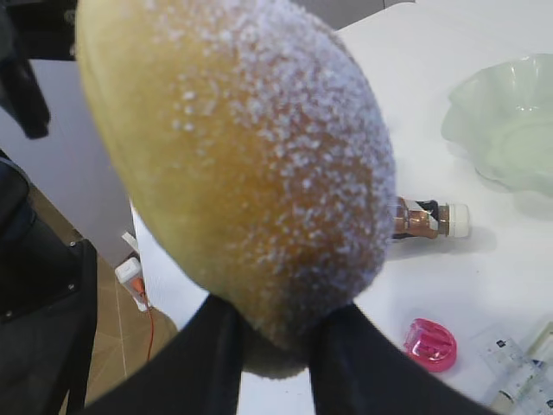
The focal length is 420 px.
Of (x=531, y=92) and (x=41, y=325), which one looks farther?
(x=531, y=92)

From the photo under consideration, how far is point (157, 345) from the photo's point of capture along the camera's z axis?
1329 mm

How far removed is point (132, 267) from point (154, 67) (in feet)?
4.531

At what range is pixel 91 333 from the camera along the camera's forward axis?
0.480 meters

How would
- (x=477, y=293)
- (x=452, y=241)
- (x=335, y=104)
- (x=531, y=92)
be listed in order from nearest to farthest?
(x=335, y=104)
(x=477, y=293)
(x=452, y=241)
(x=531, y=92)

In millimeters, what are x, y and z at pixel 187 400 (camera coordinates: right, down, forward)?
(-13, 30, 62)

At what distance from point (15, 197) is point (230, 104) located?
18.19 inches

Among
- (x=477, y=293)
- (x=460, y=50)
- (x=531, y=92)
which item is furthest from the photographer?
(x=460, y=50)

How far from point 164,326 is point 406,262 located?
1115 mm

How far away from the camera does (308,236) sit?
82 millimetres

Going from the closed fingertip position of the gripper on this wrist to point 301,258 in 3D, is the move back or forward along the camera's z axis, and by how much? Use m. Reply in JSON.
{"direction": "back", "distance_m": 0.038}

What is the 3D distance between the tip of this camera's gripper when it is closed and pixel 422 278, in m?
0.334

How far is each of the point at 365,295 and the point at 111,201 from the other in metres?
1.077

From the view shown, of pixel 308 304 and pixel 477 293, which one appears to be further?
pixel 477 293

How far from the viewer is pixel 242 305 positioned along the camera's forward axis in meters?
0.091

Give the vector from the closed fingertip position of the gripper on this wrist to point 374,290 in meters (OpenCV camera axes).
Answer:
(0.097, 0.072, 0.300)

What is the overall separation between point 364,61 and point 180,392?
74.1 centimetres

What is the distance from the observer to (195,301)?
1.538ft

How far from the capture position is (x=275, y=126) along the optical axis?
0.248ft

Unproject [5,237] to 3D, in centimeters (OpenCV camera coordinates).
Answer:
(-27.2, 4.6, 42.7)

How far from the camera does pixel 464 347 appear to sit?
359mm

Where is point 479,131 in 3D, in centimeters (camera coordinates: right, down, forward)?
(24.5, -7.2, 52.0)

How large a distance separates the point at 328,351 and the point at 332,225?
2.5 centimetres

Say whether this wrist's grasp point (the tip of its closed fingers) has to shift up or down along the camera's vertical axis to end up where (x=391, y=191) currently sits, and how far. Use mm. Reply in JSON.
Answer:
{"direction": "up", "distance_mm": 25}

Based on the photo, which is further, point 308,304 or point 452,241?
point 452,241

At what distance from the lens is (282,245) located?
0.268 ft

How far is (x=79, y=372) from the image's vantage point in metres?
0.466
